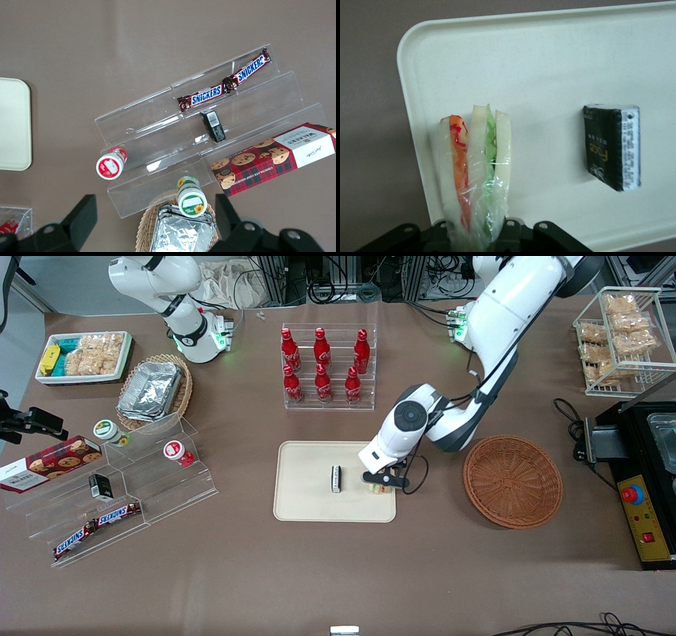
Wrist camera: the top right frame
Comparing the sandwich at (478, 173) with the surface at (553, 100), the nearer to the camera is the sandwich at (478, 173).
Looking through the camera, the surface at (635, 132) is about 0.170 m away.
In this image, the depth of the surface at (375, 13) is roughly 0.189 m.
The surface at (635, 132) and the sandwich at (478, 173) are 0.137 m apart.
The surface at (355, 152) and the surface at (424, 185) are 0.073 m apart.
In this image, the depth of the surface at (421, 59) is roughly 0.197 m.
The distance of the surface at (421, 59) from the surface at (423, 79) is about 0.019 m.
